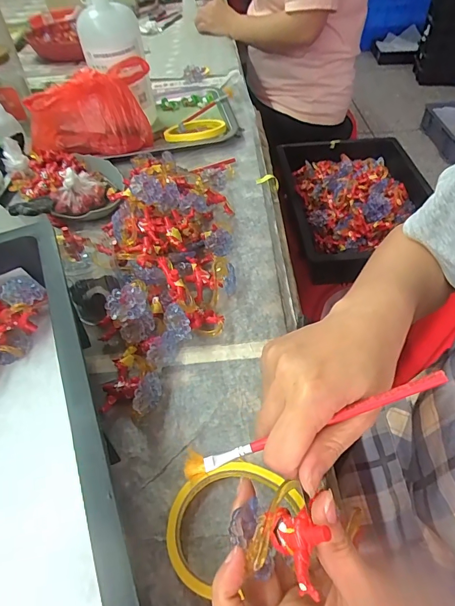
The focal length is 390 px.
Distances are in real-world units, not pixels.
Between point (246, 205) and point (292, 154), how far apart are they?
0.53 meters

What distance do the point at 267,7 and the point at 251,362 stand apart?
920 millimetres

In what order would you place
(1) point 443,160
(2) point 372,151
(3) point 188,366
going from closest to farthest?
1. (3) point 188,366
2. (2) point 372,151
3. (1) point 443,160

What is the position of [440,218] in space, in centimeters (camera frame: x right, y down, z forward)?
(16.7, -6.6, 30.7)

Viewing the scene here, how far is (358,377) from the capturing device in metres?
0.21

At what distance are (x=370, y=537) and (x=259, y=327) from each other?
0.697 feet

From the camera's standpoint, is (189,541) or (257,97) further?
(257,97)

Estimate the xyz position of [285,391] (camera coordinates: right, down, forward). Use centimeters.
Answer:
(3.2, 4.9, 21.6)

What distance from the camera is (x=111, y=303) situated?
0.35 meters

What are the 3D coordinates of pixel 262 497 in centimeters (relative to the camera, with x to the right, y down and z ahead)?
(2.6, 14.6, 29.3)

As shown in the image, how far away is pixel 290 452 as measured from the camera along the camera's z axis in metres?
0.20

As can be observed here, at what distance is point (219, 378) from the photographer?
361 millimetres

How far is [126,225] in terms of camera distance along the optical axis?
42.7 cm

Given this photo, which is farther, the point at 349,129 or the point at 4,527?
the point at 349,129

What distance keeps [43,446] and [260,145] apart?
529 millimetres

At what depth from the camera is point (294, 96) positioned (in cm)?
102.4

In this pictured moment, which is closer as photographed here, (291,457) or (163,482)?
(291,457)

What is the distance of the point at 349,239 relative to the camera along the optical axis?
766 mm

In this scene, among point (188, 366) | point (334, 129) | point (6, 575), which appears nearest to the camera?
point (6, 575)

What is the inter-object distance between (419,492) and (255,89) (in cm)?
103.7

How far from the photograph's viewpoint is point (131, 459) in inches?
12.52

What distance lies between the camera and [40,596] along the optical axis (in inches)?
10.17

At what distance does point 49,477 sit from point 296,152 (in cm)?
90.2
